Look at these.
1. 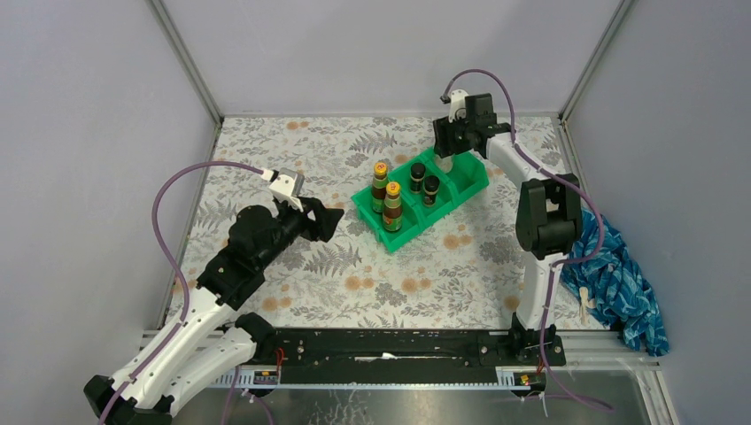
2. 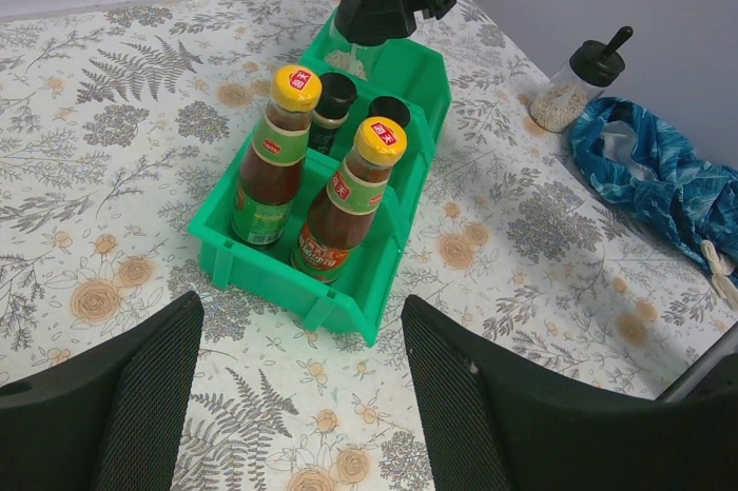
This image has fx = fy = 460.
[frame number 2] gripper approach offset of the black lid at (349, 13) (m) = 0.393
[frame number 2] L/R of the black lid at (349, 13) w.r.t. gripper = right
